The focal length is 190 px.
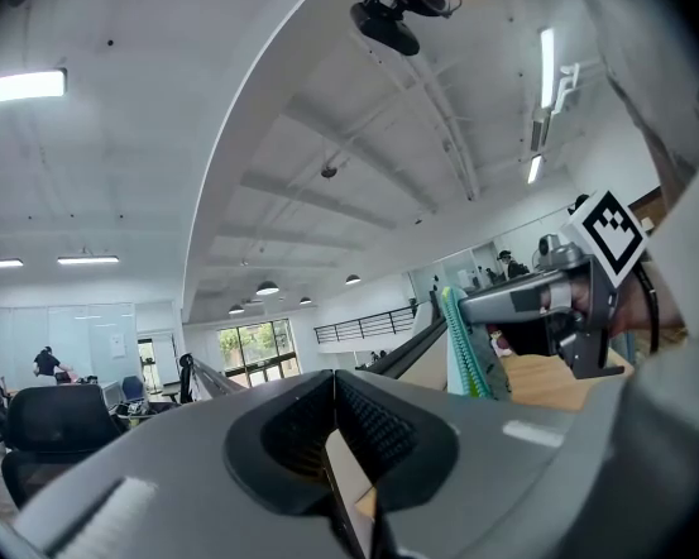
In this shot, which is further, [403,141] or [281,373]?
[281,373]

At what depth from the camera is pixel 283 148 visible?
243.8 cm

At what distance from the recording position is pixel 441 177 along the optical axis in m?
4.072

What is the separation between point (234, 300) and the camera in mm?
6446

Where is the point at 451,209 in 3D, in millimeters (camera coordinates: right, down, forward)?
(3224, -2197, 5464)

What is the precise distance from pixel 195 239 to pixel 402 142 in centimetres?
334.6

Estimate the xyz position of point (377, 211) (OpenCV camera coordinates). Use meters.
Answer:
(0.798, -1.922, 5.248)

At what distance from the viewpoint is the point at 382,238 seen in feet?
22.054

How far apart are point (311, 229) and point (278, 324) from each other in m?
4.138

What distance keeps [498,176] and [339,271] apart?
6111mm

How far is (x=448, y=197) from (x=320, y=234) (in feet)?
12.975

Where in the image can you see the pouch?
[467,352]

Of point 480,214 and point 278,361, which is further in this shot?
point 278,361

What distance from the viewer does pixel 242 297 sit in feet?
21.671

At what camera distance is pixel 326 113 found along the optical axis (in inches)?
79.37

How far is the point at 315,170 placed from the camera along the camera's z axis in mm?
3060

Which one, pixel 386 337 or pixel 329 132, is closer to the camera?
pixel 329 132

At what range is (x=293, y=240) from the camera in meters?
5.043
